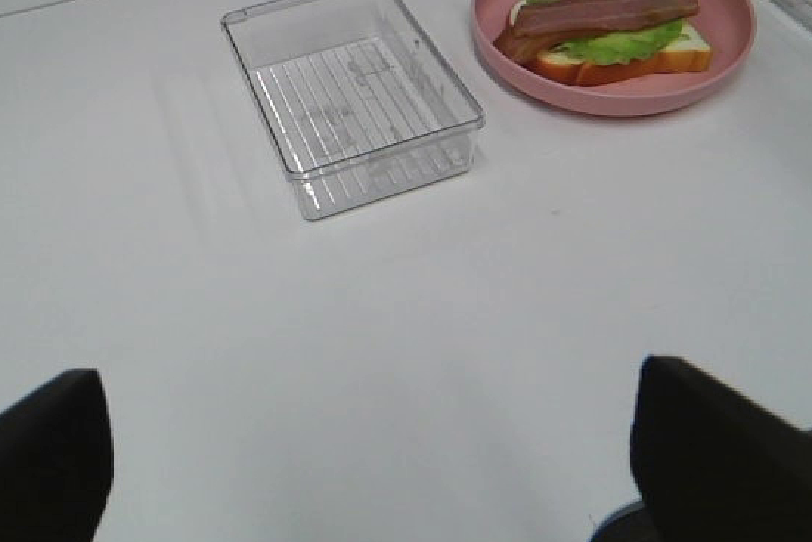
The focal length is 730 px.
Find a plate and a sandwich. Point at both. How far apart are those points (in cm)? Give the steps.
Plate: pixel (727, 24), depth ≈ 55.9 cm
Sandwich: pixel (601, 28), depth ≈ 53.7 cm
Difference in the image plane ≈ 10.2 cm
Depth difference = 55.9 − 53.7 = 2.2 cm
Total distance = √(difference in the image plane² + depth difference²) = √(10.2² + 2.2²) = 10.4 cm
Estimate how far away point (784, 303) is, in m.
0.42
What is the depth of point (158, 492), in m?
0.36
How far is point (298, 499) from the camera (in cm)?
35.6
